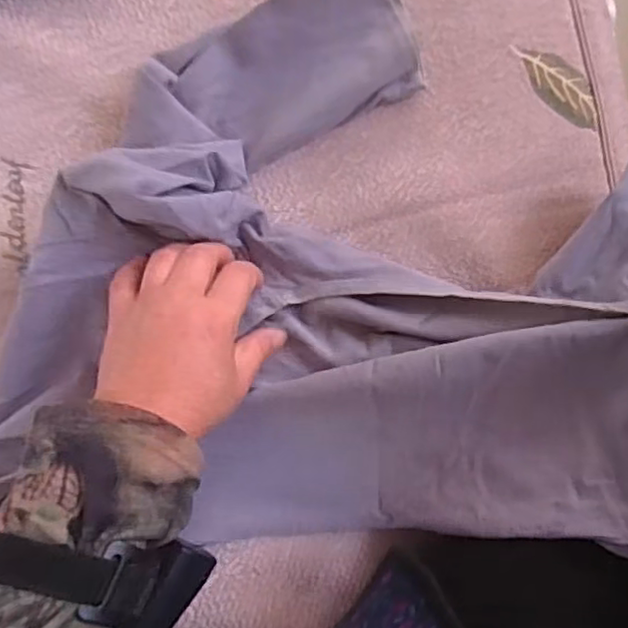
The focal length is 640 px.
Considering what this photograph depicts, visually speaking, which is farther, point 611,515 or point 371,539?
point 371,539

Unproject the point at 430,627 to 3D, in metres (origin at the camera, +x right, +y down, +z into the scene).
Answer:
(0.058, 0.155, 0.303)

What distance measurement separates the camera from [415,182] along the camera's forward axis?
0.433m

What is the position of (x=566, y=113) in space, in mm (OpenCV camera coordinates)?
(175, -138, 431)

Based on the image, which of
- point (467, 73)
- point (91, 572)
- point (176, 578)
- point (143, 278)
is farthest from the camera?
point (467, 73)

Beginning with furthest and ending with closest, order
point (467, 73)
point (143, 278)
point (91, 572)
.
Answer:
point (467, 73)
point (143, 278)
point (91, 572)

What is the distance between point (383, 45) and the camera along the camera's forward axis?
432mm

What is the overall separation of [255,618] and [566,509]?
210 millimetres

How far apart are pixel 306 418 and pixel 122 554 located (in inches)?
5.44

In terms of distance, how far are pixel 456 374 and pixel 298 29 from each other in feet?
0.818

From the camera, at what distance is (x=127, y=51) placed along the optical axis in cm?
48.0

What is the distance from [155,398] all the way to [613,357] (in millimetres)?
248

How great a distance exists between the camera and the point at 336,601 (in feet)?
1.355

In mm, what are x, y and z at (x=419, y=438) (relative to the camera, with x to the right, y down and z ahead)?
(67, 79, 394)

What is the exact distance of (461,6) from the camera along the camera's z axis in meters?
0.441

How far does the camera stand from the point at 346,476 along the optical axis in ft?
1.350

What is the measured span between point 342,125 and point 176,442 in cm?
24.4

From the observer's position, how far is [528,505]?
344 mm

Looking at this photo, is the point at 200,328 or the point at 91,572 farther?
the point at 200,328

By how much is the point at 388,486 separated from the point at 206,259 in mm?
179

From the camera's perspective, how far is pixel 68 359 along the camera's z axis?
0.425 m

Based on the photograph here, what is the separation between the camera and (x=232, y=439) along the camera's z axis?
411 mm

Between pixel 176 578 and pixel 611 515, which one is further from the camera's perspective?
pixel 176 578
